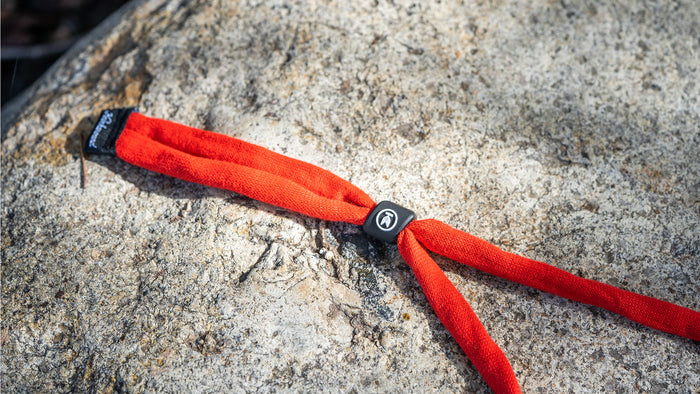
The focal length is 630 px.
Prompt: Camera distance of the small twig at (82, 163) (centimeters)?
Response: 27.8 centimeters

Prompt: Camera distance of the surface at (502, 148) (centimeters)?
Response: 27.0 centimeters

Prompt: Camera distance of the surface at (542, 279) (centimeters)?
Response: 23.7 centimeters

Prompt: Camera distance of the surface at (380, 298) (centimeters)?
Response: 24.3 centimeters

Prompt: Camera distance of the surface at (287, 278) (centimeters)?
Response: 24.4 centimeters

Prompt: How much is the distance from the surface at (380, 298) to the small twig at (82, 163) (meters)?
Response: 0.144 meters

